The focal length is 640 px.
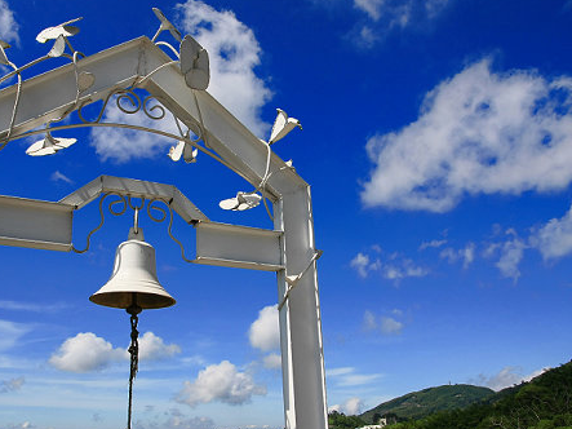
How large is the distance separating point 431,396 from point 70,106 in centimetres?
1758

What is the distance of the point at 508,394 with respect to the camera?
73.9 feet

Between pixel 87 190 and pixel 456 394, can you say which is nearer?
pixel 87 190

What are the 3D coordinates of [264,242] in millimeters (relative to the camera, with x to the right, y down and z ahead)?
(-115, 144, 3276)

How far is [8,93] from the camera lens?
2713 millimetres

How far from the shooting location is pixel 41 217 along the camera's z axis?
9.22 feet

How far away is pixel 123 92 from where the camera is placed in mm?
3023

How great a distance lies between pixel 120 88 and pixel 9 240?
0.89 metres

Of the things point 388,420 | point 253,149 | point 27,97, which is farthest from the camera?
point 388,420

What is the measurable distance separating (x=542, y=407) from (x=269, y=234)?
21884mm

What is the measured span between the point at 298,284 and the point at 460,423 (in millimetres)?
20508

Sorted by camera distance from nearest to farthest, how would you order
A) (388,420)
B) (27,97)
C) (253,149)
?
(27,97) → (253,149) → (388,420)

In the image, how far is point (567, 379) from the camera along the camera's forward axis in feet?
72.4

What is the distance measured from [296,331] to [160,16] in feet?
5.42

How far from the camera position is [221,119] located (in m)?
3.28

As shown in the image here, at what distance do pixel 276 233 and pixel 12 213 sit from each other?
4.26 ft

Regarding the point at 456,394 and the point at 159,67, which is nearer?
the point at 159,67

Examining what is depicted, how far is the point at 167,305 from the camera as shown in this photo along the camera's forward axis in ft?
10.1

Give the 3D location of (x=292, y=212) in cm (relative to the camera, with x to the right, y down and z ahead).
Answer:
(3, -1, 336)

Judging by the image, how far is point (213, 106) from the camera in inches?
128

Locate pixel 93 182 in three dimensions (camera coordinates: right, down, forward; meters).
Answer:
(-0.91, -0.15, 2.95)

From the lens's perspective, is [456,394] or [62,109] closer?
[62,109]

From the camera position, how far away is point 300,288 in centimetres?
323
